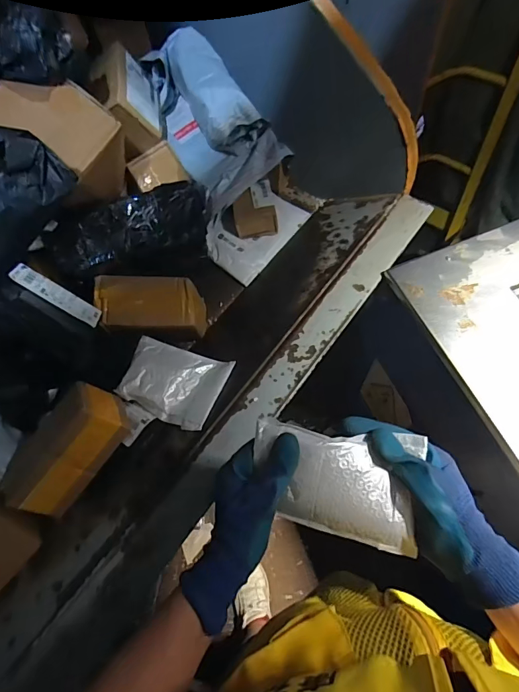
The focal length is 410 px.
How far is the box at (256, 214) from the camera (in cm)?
83.3
